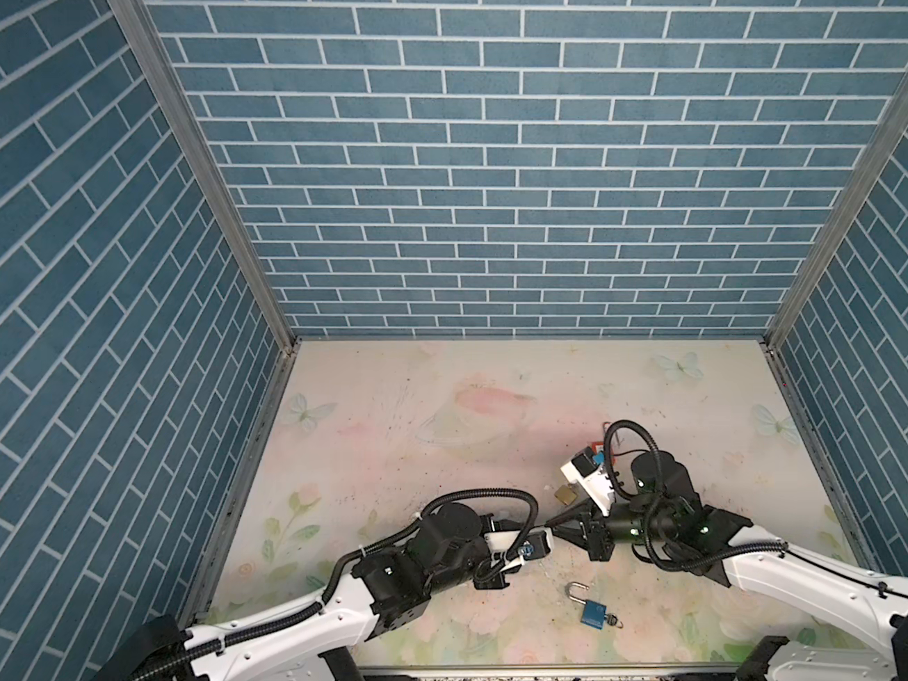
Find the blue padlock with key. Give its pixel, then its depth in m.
(596, 615), 0.829 m
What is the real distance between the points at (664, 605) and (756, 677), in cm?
19.6
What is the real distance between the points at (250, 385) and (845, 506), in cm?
126.1
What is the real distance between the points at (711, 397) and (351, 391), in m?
0.802
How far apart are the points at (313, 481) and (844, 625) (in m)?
0.872
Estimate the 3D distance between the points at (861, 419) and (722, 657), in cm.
52.7
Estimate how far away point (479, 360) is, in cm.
119.4
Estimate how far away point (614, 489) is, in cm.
72.2
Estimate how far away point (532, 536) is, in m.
0.650
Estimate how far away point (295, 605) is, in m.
0.515
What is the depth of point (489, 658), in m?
0.796
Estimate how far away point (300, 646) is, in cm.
50.0
